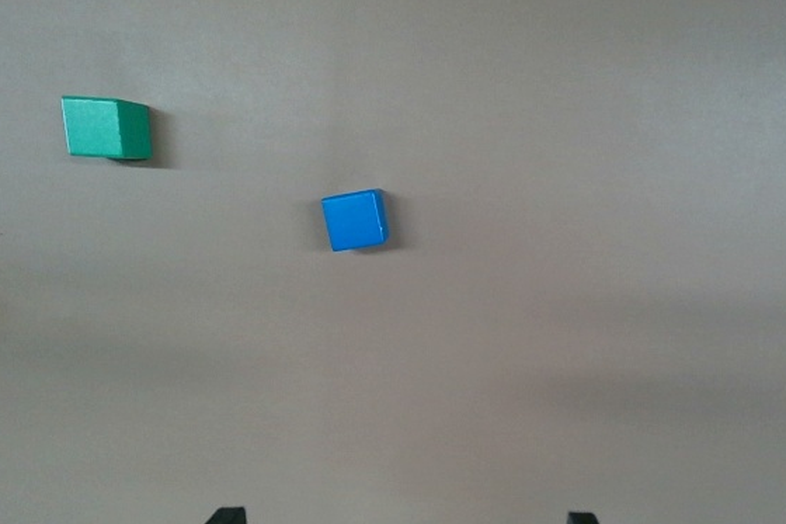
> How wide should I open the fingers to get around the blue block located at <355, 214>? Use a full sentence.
The real-world width of the blue block located at <355, 214> is close to 52 mm.
